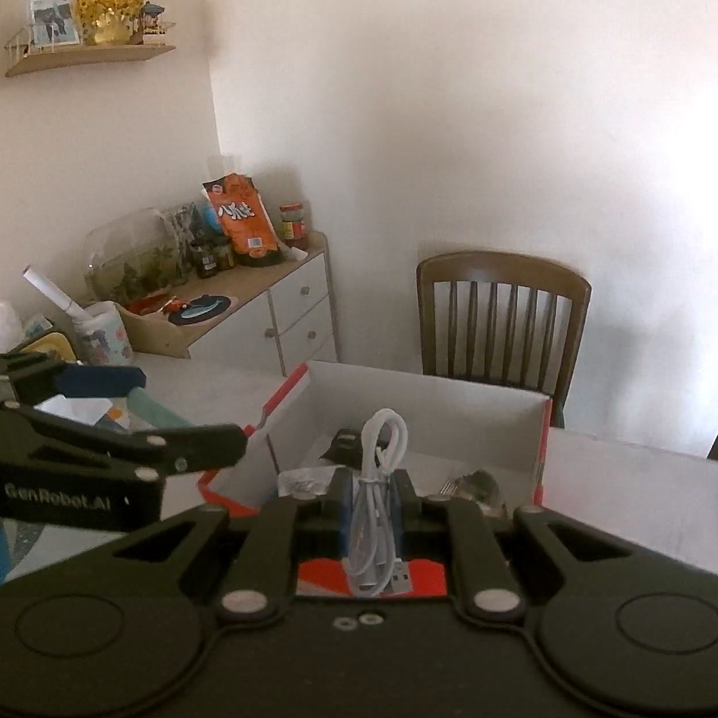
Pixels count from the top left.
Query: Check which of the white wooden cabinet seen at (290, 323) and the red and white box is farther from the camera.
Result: white wooden cabinet
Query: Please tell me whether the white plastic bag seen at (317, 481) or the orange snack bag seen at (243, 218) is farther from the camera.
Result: orange snack bag
